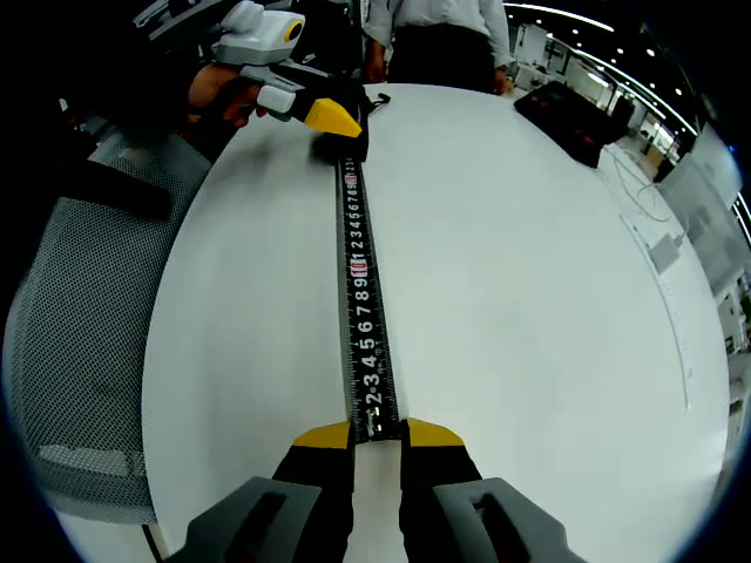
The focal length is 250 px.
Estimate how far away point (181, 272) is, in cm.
18.1
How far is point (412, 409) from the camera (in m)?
0.131
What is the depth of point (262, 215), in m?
0.206
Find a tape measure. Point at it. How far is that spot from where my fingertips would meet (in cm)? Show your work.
Where the fingertips would meet: pixel (386, 411), depth: about 12.5 cm
Tape measure: pixel (373, 411), depth: about 10.7 cm
Forward = object depth - fingertip depth = 10.7 - 12.5 = -1.8 cm
Right of the fingertips: about -0.6 cm
Down from the fingertips: about -0.9 cm
Total distance = sqrt(forward^2 + right^2 + down^2) = sqrt((-1.8)^2 + (-0.6)^2 + (-0.9)^2) = 2.1 cm
